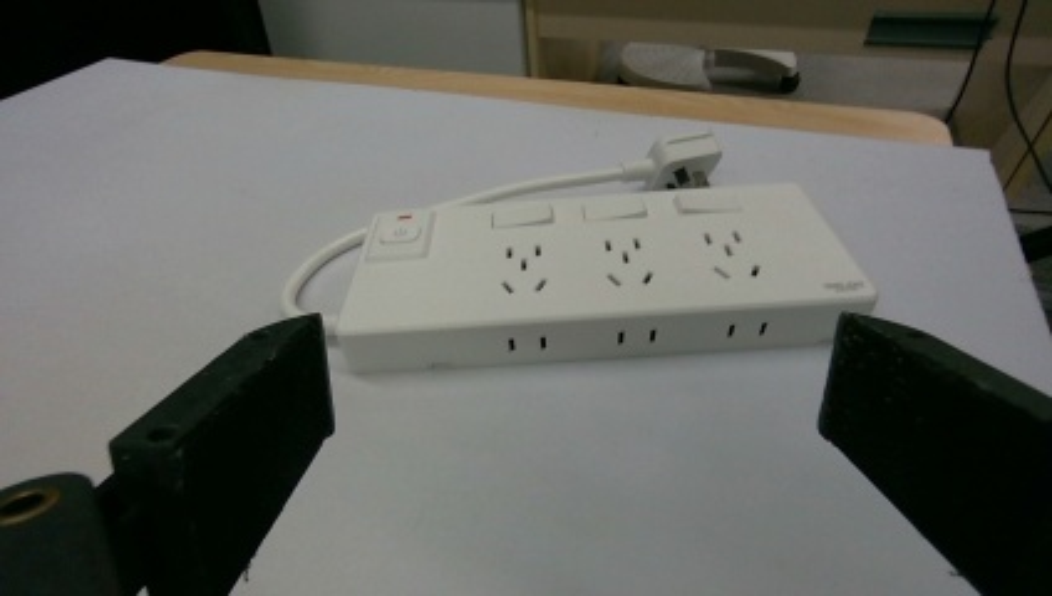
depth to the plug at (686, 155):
0.280 meters
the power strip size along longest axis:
0.211 meters
